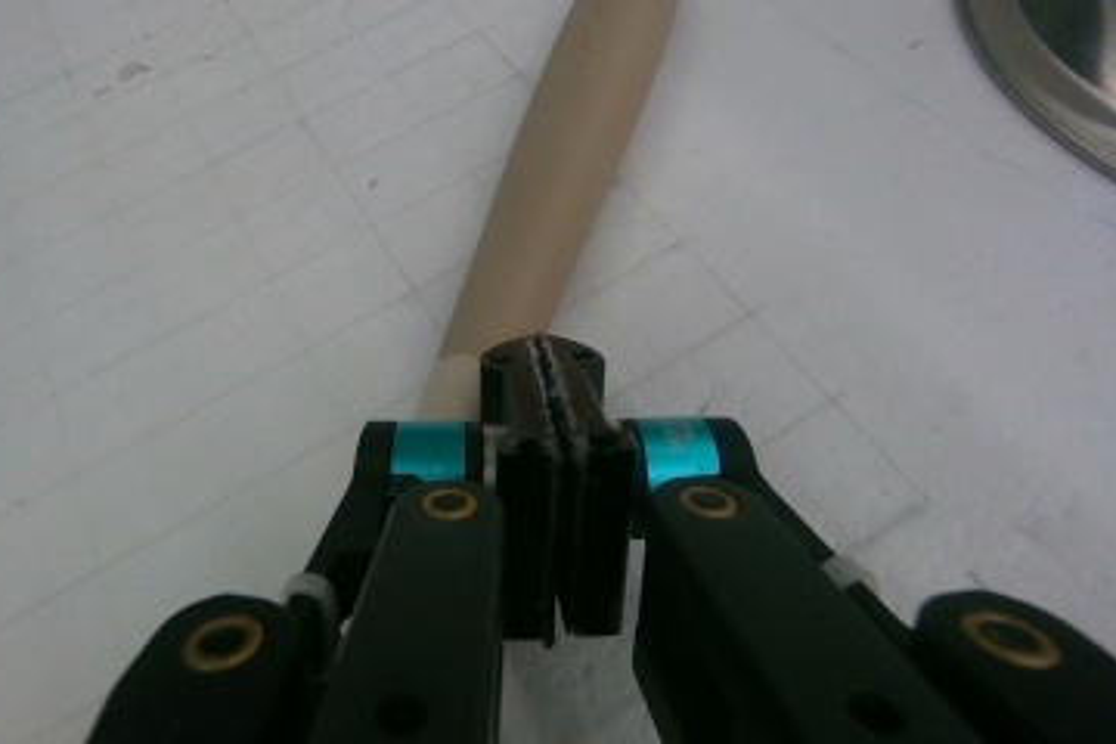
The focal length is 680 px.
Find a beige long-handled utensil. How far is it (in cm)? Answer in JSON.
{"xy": [590, 94], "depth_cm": 11.9}
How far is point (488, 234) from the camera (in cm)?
11.1
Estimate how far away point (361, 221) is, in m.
0.141
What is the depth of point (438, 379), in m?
0.103
